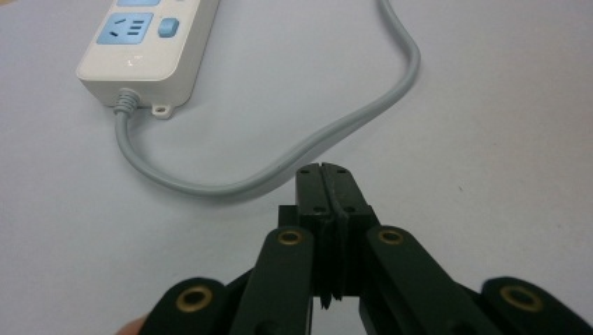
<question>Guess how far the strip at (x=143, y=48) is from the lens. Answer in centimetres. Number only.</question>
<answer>20.9</answer>
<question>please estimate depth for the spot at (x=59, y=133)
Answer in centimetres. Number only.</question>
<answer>21.4</answer>
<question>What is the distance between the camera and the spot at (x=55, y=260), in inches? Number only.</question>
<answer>6.7</answer>
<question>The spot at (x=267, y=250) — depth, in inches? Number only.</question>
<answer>2.7</answer>
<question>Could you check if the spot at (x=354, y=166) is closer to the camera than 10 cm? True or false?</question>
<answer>False.</answer>
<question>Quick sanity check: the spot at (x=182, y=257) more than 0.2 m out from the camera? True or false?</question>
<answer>False.</answer>
